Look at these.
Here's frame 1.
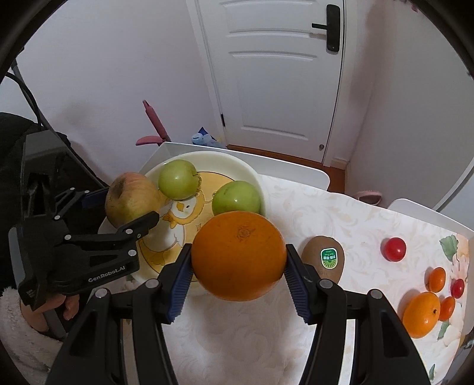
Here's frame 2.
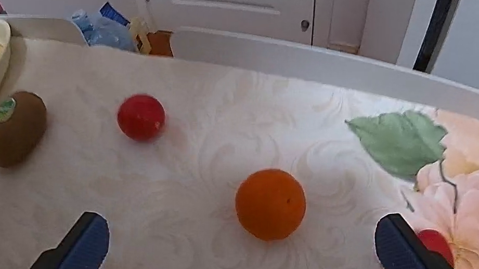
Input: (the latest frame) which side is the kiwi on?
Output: Left.
